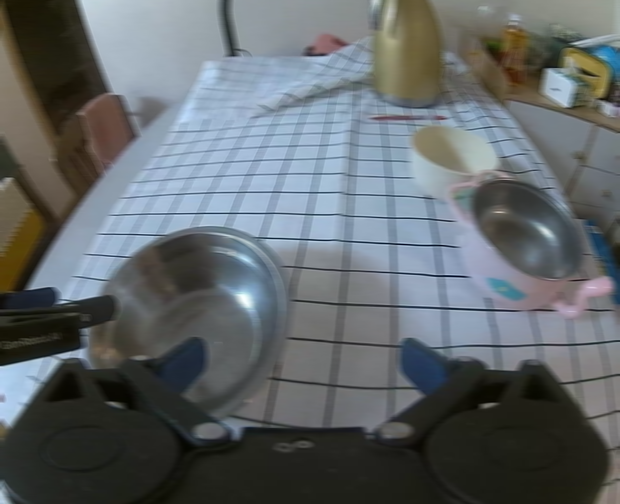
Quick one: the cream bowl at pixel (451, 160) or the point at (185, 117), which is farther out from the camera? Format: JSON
{"estimate": "point at (185, 117)"}
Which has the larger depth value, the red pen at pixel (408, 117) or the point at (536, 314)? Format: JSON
{"estimate": "red pen at pixel (408, 117)"}
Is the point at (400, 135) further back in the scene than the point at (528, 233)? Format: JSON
{"estimate": true}
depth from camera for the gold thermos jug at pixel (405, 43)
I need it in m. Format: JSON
{"estimate_m": 0.449}
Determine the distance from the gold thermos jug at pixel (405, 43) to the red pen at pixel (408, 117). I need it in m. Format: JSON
{"estimate_m": 0.143}
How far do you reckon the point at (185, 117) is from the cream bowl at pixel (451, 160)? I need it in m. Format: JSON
{"estimate_m": 0.516}
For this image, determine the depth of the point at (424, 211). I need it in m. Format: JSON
{"estimate_m": 0.351}
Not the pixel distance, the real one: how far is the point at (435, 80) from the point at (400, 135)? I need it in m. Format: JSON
{"estimate_m": 0.176}
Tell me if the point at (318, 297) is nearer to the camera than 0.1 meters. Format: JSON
{"estimate": false}
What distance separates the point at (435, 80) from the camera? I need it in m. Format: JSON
{"estimate_m": 0.502}
